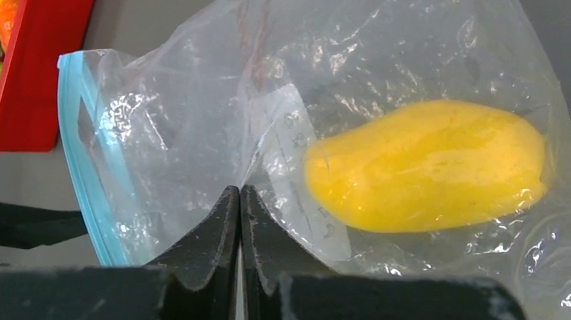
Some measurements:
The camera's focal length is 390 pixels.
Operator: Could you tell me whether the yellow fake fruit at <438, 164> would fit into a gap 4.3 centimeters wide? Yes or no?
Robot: no
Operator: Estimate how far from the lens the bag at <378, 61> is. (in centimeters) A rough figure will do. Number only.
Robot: 24
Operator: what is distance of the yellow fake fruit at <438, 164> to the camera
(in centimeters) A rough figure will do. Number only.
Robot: 20
